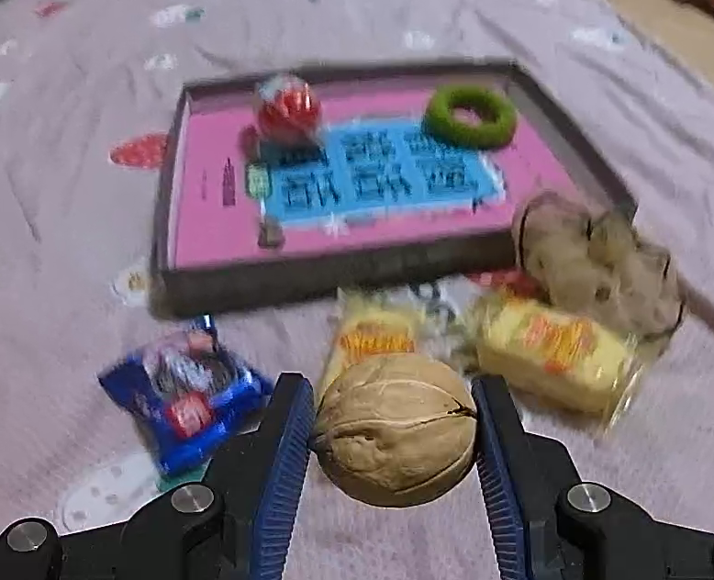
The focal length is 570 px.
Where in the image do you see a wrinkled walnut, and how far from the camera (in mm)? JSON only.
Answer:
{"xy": [396, 430], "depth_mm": 105}

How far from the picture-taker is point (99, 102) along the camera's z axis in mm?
483

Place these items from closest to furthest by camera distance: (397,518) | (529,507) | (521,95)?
1. (529,507)
2. (397,518)
3. (521,95)

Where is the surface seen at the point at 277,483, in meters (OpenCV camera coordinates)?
(-0.014, 0.032, 0.091)

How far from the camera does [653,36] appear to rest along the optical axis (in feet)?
1.995

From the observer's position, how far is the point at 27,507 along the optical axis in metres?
0.220

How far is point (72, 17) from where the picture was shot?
644mm

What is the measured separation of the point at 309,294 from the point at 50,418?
16.4 centimetres

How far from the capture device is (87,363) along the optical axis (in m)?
0.286

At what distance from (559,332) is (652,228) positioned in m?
0.156

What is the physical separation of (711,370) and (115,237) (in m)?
0.381

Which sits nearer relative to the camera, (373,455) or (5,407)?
(373,455)

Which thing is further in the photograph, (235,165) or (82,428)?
(235,165)

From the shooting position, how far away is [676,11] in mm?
748

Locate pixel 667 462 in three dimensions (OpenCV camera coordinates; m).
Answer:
(0.146, 0.086, 0.234)

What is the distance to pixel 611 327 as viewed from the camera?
0.269m

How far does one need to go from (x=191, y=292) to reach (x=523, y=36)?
18.80 inches

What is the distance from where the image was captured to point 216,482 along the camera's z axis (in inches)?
3.44
